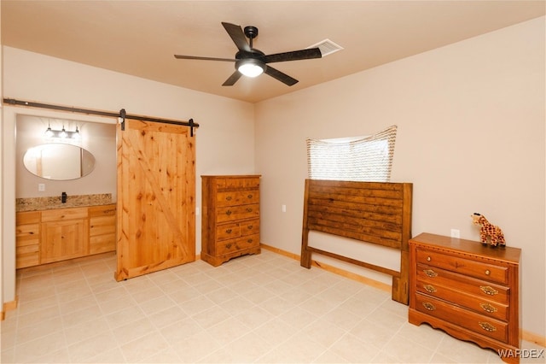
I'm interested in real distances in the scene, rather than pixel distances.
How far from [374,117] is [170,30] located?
2545 mm

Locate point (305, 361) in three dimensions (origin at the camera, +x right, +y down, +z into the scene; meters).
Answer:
(0.26, 1.42, 2.05)

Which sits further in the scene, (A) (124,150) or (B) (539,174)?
(A) (124,150)

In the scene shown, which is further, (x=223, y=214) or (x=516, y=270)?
(x=223, y=214)

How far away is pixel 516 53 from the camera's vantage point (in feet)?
7.79

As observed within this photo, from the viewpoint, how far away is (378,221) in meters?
3.22

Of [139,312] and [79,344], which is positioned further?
[139,312]

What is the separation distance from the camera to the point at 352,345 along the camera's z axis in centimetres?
224

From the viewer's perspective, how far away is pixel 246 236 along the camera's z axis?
175 inches

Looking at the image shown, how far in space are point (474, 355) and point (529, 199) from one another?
1.43m

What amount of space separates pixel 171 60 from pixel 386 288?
12.7 ft

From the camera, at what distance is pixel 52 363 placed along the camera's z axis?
2.00m

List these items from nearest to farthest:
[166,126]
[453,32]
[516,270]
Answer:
[516,270] → [453,32] → [166,126]

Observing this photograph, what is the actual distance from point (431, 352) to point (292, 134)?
332 cm

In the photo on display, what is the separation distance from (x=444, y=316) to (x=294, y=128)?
316cm

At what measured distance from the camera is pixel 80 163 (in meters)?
4.64

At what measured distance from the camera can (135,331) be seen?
243cm

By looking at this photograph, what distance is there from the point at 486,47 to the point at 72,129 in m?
6.03

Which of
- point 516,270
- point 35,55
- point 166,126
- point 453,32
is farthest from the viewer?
point 166,126

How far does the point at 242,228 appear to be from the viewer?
4398 mm

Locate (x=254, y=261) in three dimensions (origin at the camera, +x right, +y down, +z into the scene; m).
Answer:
(-0.31, 1.32, 4.32)

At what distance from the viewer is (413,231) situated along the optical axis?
3045mm

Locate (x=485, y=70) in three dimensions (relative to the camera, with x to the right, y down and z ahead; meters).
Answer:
(2.09, -1.09, 2.53)
